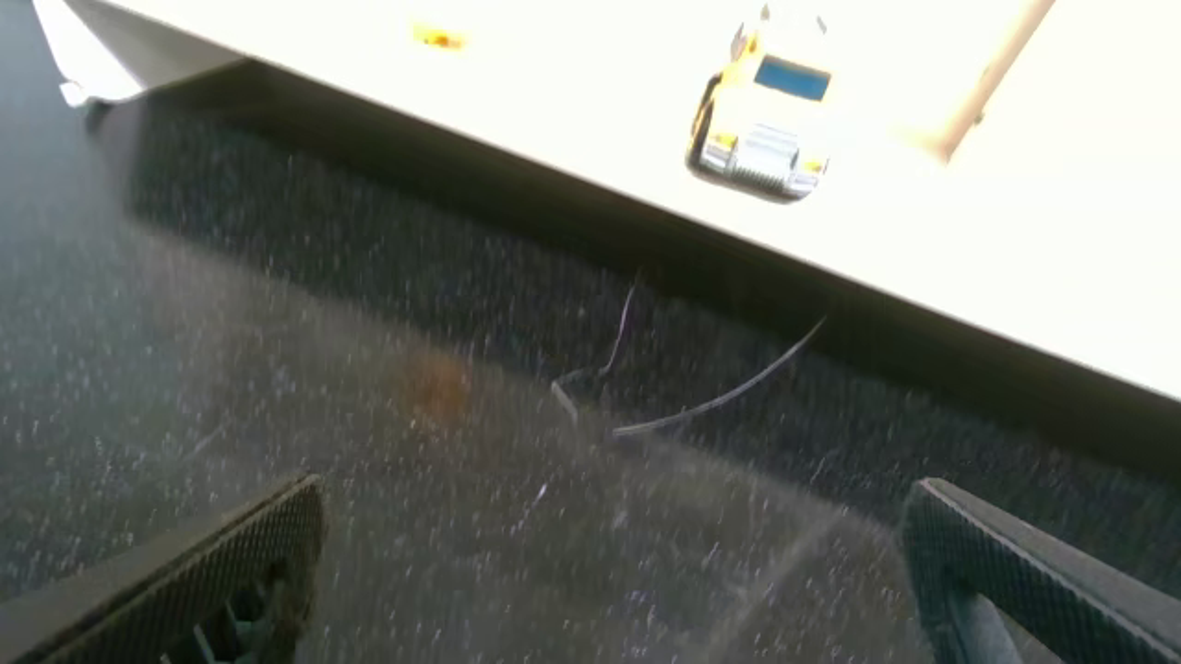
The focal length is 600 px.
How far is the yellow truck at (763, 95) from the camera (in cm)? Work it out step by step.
True size ≈ 5.7 cm
Edge pixels: (709, 82), (829, 112)
Apparent size = √((829 − 709)² + (112 − 82)²) = 124 px
Distance = focal length × true size / apparent size = 600 × 5.7 / 124 = 27.6 cm
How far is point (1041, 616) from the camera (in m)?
0.07
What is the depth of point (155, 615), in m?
0.06
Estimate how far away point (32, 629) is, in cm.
5.4
